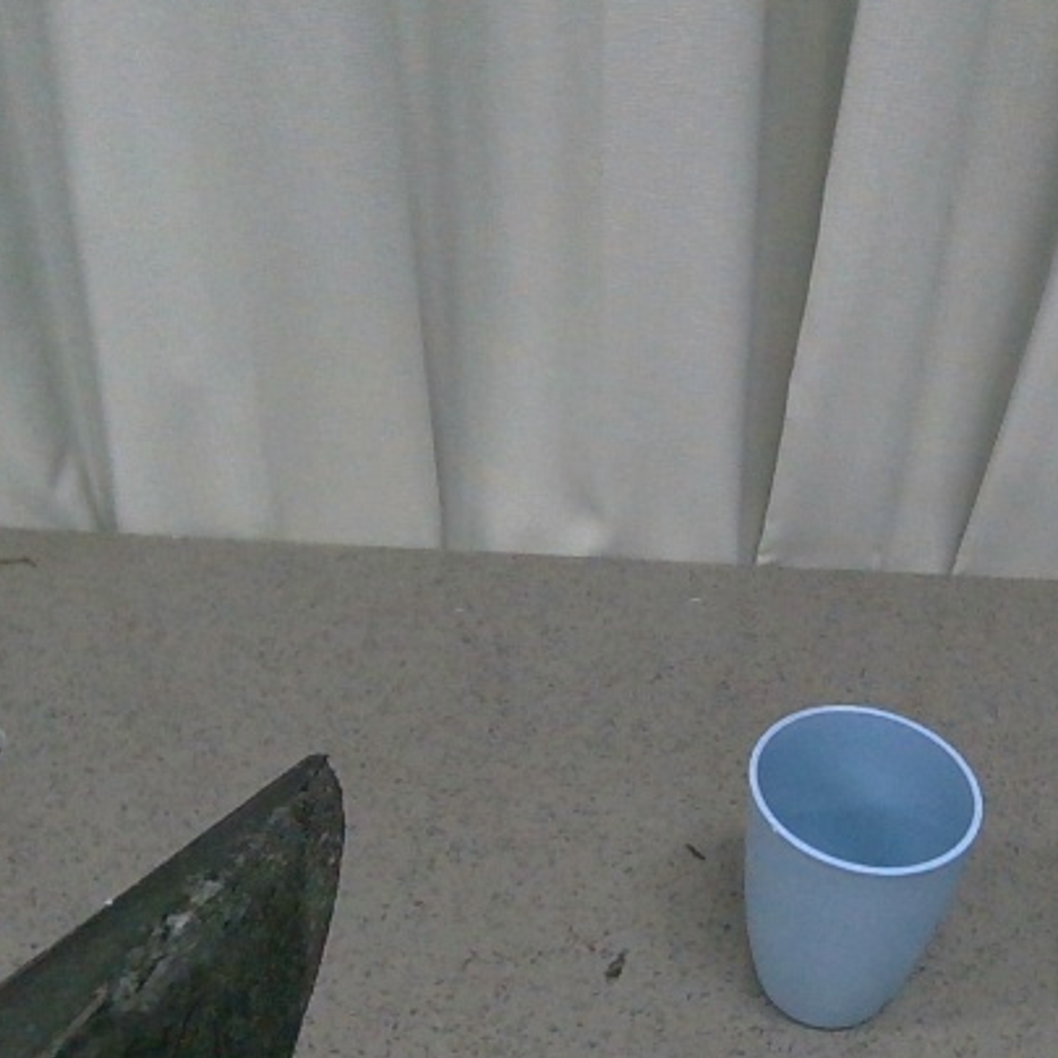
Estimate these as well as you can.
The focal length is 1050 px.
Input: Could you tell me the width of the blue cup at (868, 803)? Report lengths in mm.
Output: 71
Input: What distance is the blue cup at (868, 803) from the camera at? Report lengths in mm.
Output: 400
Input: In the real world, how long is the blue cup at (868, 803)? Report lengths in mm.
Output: 113
